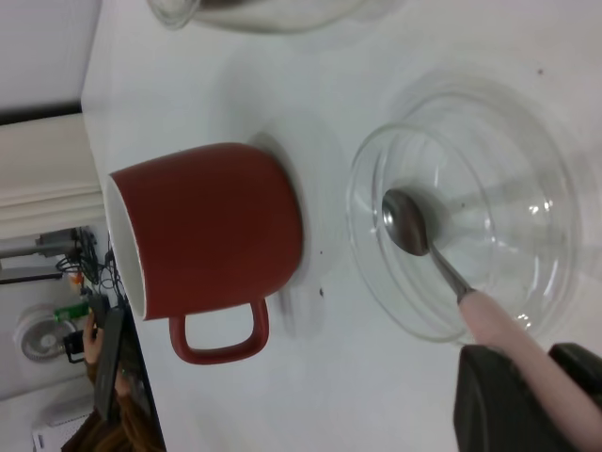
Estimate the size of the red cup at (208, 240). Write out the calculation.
Physical size ≈ 12.4 cm
Edges: (188, 150), (235, 360)
Size in pixels = √((235 - 188)² + (360 - 150)²) = 215 px
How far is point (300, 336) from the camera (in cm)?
35.0
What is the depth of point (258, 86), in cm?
32.8
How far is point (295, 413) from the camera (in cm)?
38.6
